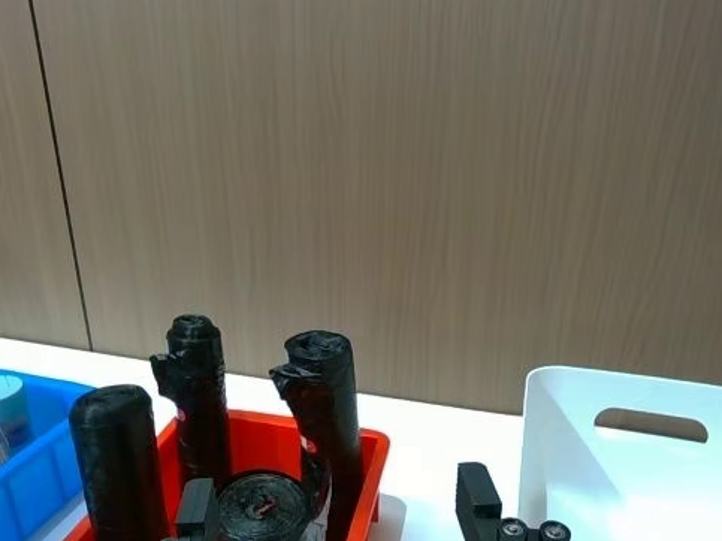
Okay, the surface at 532,60 versus the surface at 201,386: which one's closer to the camera?
[a] the surface at 201,386
[b] the surface at 532,60
[a]
How far apart are the surface at 601,82 and the surface at 580,87 in real space, point to point?
0.016 m
The surface at 262,357 closer than 0.4 m to the lens?
[a] No
[b] Yes
[a]
the surface at 123,54 vs the surface at 580,87, which is further away
[a] the surface at 580,87
[b] the surface at 123,54
[b]
